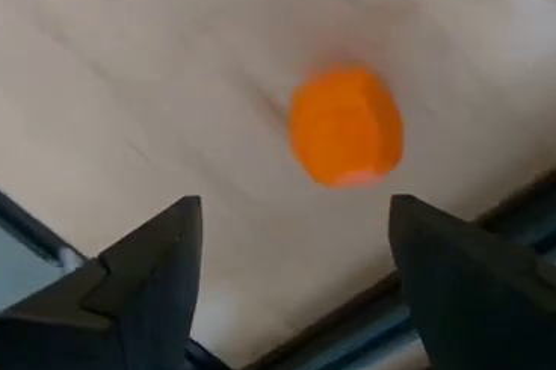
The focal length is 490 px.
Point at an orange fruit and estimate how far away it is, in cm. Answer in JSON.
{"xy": [343, 118], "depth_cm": 14.6}
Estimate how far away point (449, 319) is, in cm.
8.0
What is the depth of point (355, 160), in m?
0.150
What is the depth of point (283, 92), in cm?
18.5
